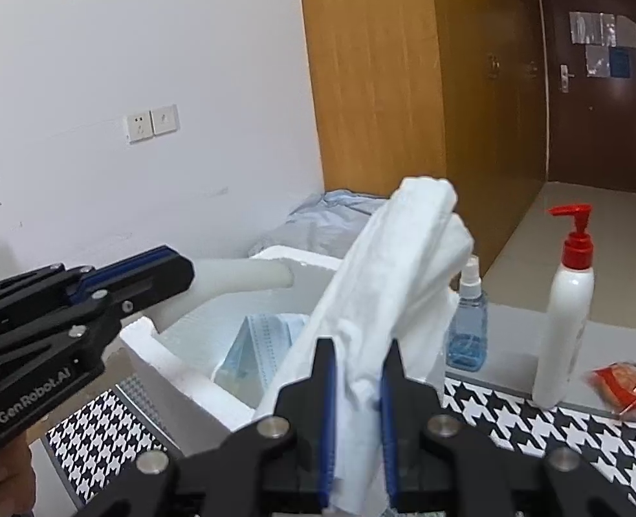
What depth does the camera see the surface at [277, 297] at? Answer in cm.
36.1 cm
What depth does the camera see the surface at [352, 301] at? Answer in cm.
12.1 cm
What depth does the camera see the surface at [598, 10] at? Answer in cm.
225.6 cm
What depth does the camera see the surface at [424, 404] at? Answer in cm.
8.8 cm
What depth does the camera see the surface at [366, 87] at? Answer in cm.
141.8 cm
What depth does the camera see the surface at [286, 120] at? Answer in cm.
150.8 cm
